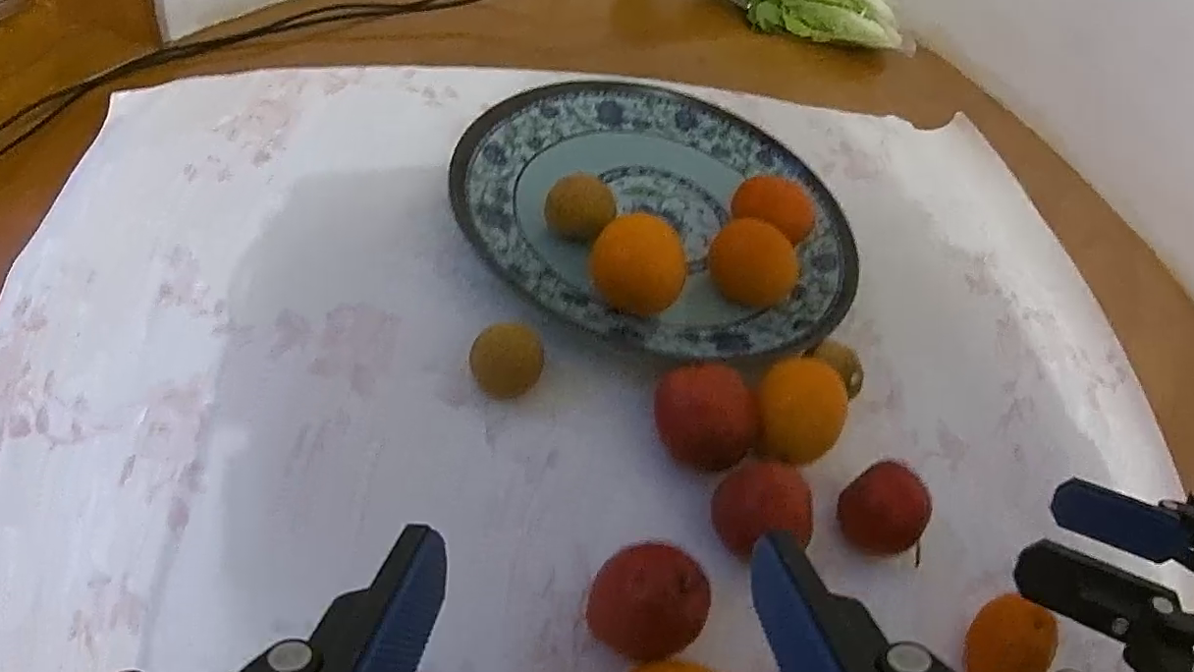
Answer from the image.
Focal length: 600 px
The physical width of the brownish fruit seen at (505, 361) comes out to 23 millimetres.
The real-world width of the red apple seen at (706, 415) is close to 32 millimetres.
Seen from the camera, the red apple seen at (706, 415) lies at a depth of 174 millimetres.
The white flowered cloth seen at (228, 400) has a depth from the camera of 170 millimetres.
